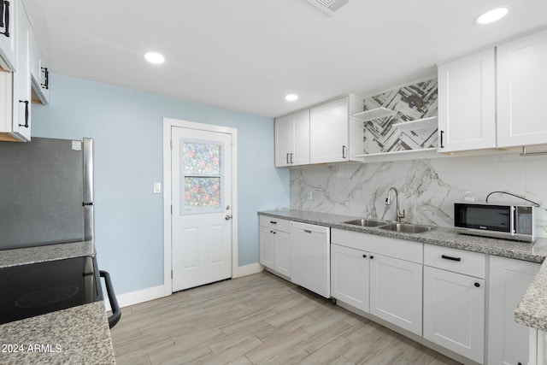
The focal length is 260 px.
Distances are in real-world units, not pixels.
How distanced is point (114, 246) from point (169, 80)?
5.98 ft

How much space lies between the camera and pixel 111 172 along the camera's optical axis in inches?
108

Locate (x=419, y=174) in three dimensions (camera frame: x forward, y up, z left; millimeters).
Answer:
(2674, 79, -1494)

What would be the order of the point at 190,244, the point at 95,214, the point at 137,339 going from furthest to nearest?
the point at 190,244
the point at 95,214
the point at 137,339

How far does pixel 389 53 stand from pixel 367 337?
2.37 m

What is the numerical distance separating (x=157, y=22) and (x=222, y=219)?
2394mm

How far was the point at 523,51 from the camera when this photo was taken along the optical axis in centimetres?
180

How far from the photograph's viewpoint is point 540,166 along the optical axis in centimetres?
197

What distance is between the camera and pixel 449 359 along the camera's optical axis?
6.42ft

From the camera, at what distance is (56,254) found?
1.62m

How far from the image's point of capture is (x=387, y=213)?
293cm

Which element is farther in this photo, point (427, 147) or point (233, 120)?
point (233, 120)

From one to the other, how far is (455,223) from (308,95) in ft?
6.45

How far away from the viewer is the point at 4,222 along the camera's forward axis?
175 centimetres

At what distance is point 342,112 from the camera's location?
306 cm

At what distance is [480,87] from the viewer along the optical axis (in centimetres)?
199

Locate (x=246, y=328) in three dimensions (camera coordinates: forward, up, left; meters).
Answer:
(2.39, -1.34, 0.25)

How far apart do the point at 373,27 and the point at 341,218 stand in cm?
205

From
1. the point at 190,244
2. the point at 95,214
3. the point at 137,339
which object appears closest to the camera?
the point at 137,339

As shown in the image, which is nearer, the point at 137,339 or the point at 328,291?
the point at 137,339

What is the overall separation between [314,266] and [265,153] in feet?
6.04

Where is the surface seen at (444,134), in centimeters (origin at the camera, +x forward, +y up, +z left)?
(219, 40, -143)

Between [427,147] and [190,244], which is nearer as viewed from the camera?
[427,147]
